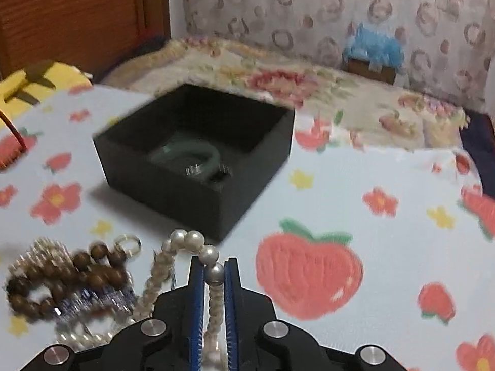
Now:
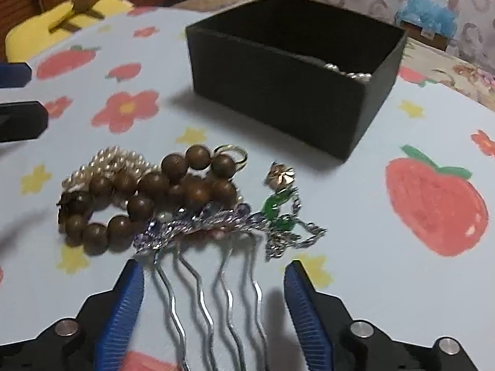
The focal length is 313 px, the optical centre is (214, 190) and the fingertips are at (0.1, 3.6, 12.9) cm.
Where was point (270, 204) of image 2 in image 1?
[150, 288]
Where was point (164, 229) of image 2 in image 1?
[75, 307]
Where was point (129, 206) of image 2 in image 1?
[52, 289]
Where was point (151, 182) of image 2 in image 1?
[64, 273]
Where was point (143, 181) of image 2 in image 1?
[60, 271]
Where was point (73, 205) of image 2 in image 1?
[15, 287]
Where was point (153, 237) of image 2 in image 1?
[68, 312]
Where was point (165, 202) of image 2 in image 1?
[76, 285]
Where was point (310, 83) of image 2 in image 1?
[181, 189]
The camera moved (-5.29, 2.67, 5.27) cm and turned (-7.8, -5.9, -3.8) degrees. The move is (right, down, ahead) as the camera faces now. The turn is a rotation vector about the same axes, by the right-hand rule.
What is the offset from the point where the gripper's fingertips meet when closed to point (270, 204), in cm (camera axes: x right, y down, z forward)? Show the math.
Match in image 1: (150, 288)
Lens distortion: small
With the camera's turn undone = (150, 288) rotated by (7.8, 5.9, 3.8) degrees = (180, 239)
Shift in x = 180 - 270 = -90 px
Pixels from centre = 180 - 214 = -34 px
Depth = (focal length · move right - pixels from centre · move ahead) / shift = (313 · (-5.29) - (-34) · 5.27) / (-90) = (-1655.77 - (-179.18)) / (-90) = -1476.59 / (-90) = 16.4 cm
Right of the camera = (x - centre x) · depth / focal length = (270 - 214) · 16.4 / 313 = 2.9 cm
Down from the camera = (y - centre y) · depth / focal length = (204 - 190) · 16.4 / 313 = 0.7 cm
Offset = (right, down, depth) - fingertips = (2.9, 0.7, 16.4) - (0.1, 3.6, 12.9) = (2.8, -2.9, 3.5) cm
Between the fingers? no
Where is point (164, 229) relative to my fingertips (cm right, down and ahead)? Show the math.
Match in image 1: (75, 307)
Lens distortion: too large to triangulate
Depth ≈ 14.3 cm
Right of the camera = (x - centre x) · depth / focal length = (164 - 214) · 14.3 / 313 = -2.3 cm
Down from the camera = (y - centre y) · depth / focal length = (229 - 190) · 14.3 / 313 = 1.8 cm
Offset = (right, down, depth) - fingertips = (-2.3, 1.8, 14.3) - (0.1, 3.6, 12.9) = (-2.4, -1.8, 1.4) cm
Between the fingers? no
